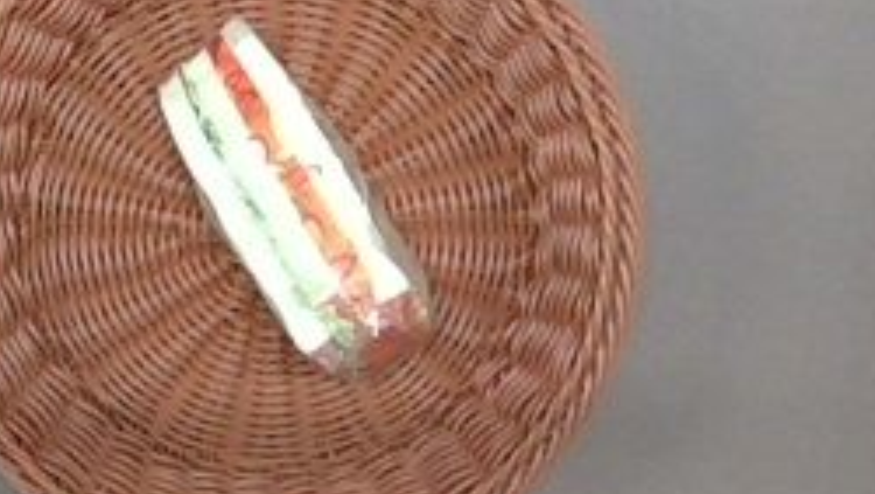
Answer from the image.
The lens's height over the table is 596 mm.
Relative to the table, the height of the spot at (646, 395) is 0 mm.
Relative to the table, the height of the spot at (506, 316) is 17 mm.
